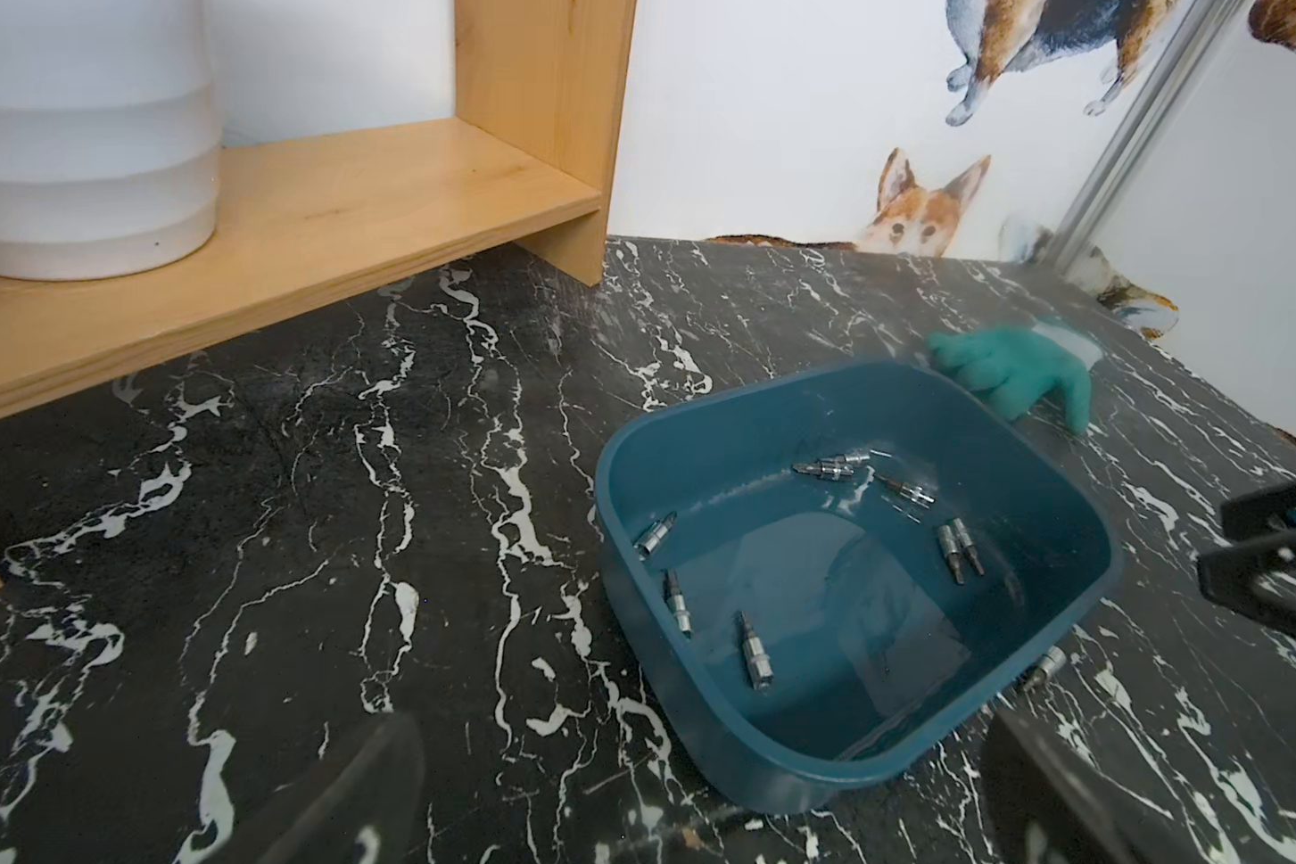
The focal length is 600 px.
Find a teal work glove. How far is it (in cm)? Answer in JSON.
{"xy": [1006, 364], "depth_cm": 50.7}
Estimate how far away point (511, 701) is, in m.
0.237
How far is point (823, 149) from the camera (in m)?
0.609
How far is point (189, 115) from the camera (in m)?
0.238
